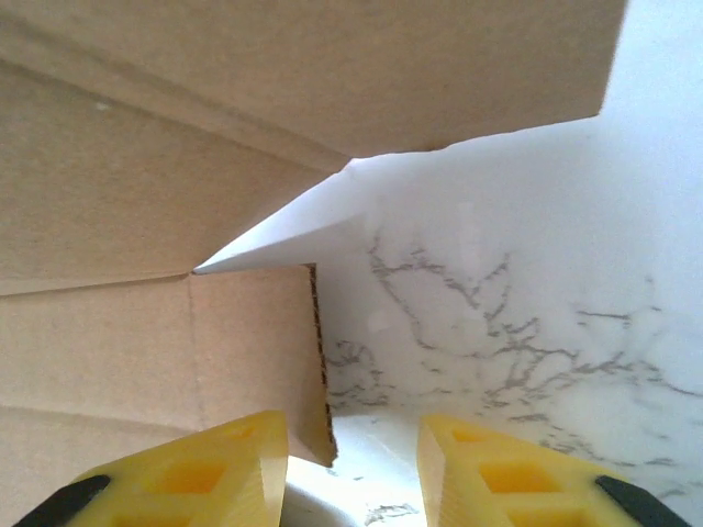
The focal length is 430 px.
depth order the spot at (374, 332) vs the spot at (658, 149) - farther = the spot at (374, 332)
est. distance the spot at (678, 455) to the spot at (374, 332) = 59 mm
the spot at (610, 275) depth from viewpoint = 77 mm
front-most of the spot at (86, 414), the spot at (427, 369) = the spot at (427, 369)
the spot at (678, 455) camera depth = 74 mm
